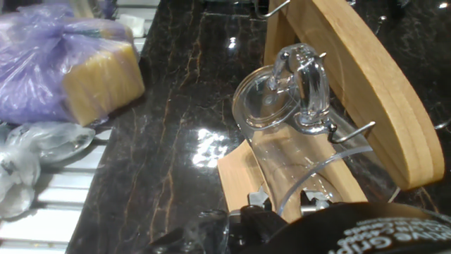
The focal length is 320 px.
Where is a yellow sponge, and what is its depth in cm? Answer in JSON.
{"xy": [77, 70], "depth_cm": 36.4}
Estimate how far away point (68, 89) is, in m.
0.360
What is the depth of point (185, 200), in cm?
36.1
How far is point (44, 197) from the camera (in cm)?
36.5
